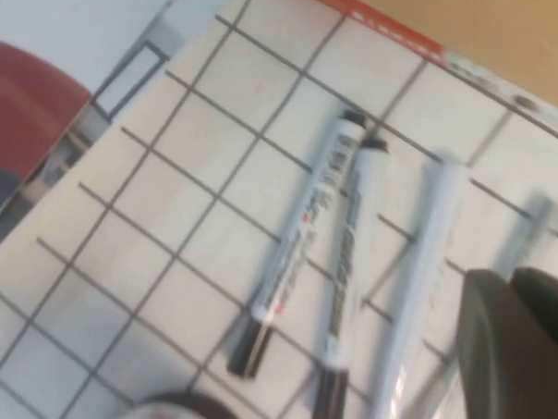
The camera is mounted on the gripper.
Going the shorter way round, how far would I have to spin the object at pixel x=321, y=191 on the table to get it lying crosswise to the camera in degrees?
65
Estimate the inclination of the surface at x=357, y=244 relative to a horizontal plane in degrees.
6
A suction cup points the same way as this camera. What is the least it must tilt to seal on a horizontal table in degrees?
12
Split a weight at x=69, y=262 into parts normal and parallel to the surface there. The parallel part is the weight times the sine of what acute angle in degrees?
0
